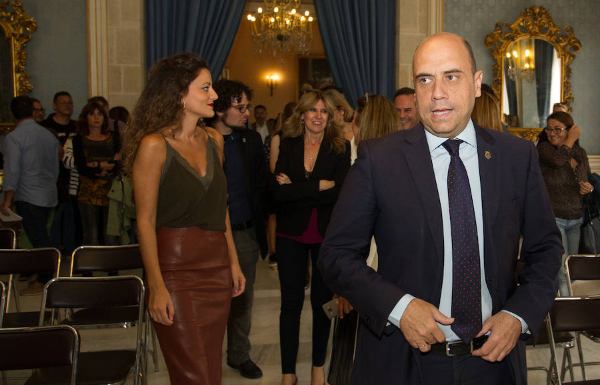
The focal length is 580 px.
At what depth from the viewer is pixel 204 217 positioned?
2.25 meters

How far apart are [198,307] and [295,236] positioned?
3.05 feet

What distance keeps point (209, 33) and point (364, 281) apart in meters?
5.87

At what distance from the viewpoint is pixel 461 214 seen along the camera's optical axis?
1391 millimetres

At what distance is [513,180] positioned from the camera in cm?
143

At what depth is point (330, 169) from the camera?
3219 millimetres

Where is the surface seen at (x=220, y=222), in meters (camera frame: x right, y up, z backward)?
(-0.32, -0.12, -2.33)

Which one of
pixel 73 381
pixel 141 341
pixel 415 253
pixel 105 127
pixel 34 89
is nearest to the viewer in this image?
pixel 415 253

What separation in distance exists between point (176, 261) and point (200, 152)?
449mm

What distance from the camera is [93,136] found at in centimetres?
534

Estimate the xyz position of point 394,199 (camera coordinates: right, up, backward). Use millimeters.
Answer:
(228, -18, -1398)

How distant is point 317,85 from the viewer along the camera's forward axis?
4.24m

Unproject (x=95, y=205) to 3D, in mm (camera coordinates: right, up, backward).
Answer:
(-1945, -120, -5484)

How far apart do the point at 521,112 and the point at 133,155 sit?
625 centimetres

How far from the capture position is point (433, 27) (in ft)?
22.5

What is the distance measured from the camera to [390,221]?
1400 millimetres

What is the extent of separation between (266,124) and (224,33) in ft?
9.76

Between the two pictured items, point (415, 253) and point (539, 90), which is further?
point (539, 90)

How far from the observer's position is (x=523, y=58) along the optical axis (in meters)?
7.30

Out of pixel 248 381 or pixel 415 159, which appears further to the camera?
pixel 248 381

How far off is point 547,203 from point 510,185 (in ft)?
0.40

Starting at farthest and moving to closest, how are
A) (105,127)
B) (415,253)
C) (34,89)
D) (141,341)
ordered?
1. (34,89)
2. (105,127)
3. (141,341)
4. (415,253)

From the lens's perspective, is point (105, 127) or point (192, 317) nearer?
point (192, 317)
